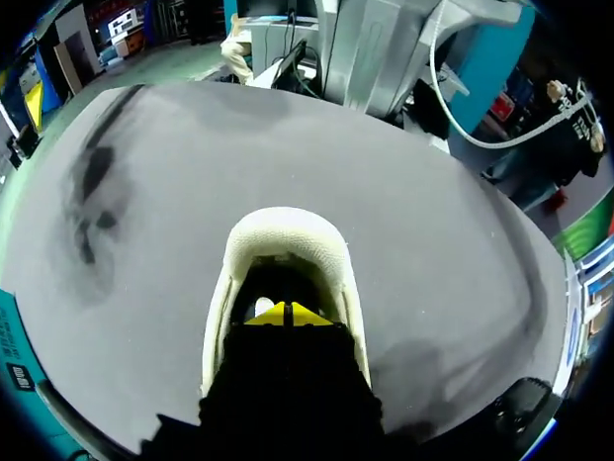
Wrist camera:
- shallower of the point at (460, 195) and the point at (186, 365): The point at (186, 365).
- shallower of the point at (287, 63) and the point at (383, 175): The point at (383, 175).
- shallower of the point at (124, 218) and the point at (448, 187): The point at (124, 218).
